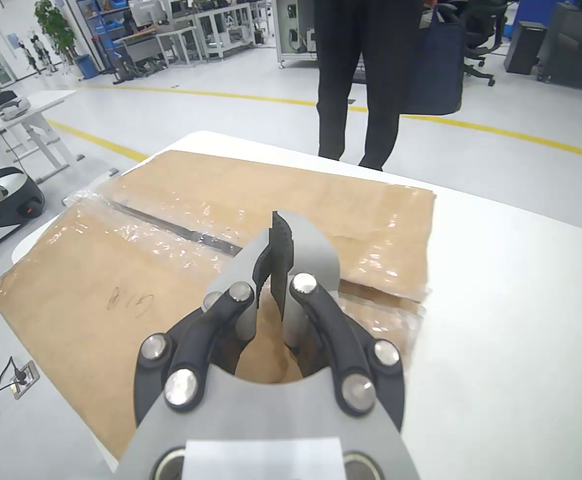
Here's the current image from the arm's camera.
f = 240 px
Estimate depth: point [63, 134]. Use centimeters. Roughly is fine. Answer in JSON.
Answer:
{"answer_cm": 251}
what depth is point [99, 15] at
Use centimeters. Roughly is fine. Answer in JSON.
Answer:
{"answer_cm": 348}
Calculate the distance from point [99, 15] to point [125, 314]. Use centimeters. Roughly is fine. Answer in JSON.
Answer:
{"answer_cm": 628}
